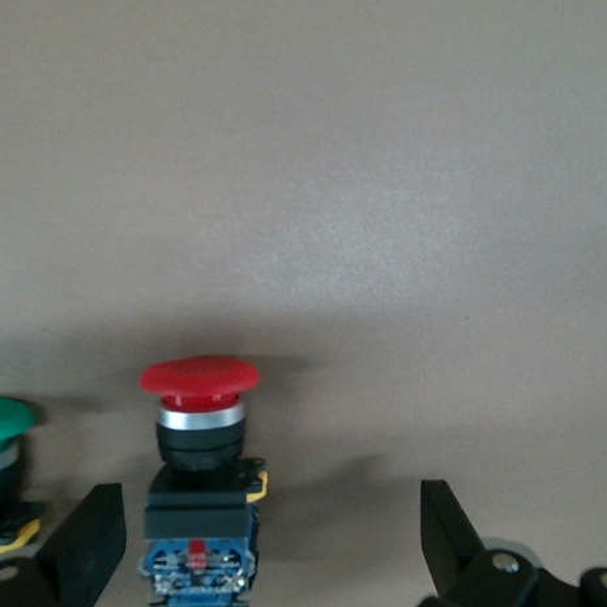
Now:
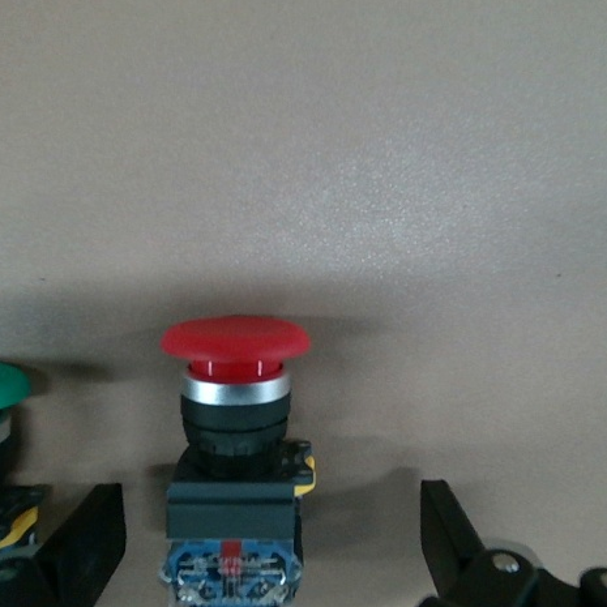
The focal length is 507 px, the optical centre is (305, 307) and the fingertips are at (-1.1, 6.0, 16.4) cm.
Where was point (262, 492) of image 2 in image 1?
[222, 500]
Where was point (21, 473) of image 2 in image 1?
[26, 490]
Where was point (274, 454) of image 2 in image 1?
[232, 469]
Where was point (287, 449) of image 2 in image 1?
[245, 465]
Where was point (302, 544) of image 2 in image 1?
[258, 544]
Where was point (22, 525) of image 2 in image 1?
[27, 532]
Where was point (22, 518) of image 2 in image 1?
[27, 527]
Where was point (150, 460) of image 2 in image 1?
[133, 476]
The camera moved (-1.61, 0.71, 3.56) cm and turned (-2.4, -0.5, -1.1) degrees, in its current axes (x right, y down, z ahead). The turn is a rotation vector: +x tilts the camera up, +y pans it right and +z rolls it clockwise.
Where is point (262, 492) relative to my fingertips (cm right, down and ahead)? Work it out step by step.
Same point in image 1: (222, 500)
Lens distortion: small
Without the rotation = (222, 500) rotated by (2.4, 0.5, 1.1) degrees = (224, 474)
Shift in x = 224 - 262 = -38 px
Pixels from centre = 224 - 305 = -81 px
Depth = (focal length * move right - pixels from centre * move ahead) / shift = (507 * (-1.61) - (-81) * 3.56) / (-38) = (-816.27 - (-288.36)) / (-38) = -527.91 / (-38) = 13.9 cm
Right of the camera = (x - centre x) * depth / focal length = (262 - 305) * 13.9 / 507 = -1.2 cm
Down from the camera = (y - centre y) * depth / focal length = (492 - 307) * 13.9 / 507 = 5.1 cm
Offset = (right, down, depth) - fingertips = (-1.2, 5.1, 13.9) - (-1.1, 6.0, 16.4) = (-0.1, -0.9, -2.5) cm
Between the fingers? maybe
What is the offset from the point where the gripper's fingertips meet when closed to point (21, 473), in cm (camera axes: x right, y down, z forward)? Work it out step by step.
Same point in image 1: (26, 490)
Lens distortion: small, but the point shifts too little to triangulate reliably
Depth by eye ~ 15.9 cm
Right of the camera = (x - centre x) * depth / focal length = (21 - 305) * 15.9 / 507 = -8.9 cm
Down from the camera = (y - centre y) * depth / focal length = (473 - 307) * 15.9 / 507 = 5.2 cm
Offset = (right, down, depth) - fingertips = (-8.9, 5.2, 15.9) - (-1.1, 6.0, 16.4) = (-7.8, -0.8, -0.5) cm
Between the fingers? no
